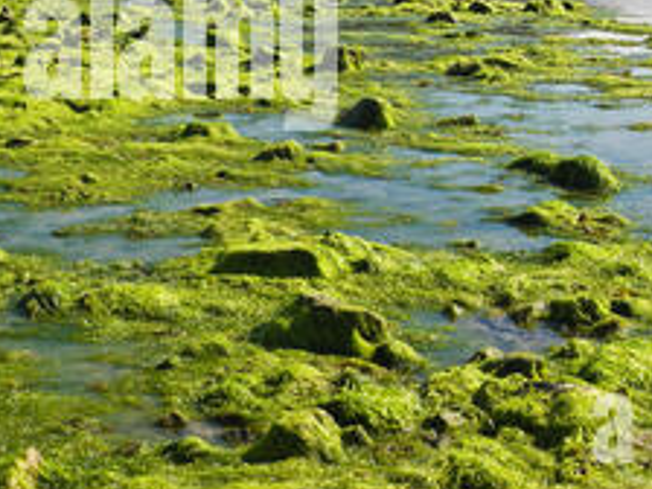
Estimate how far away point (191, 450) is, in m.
3.788
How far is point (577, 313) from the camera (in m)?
5.207
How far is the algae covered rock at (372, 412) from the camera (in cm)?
406.6
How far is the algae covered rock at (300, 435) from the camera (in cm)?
378.9
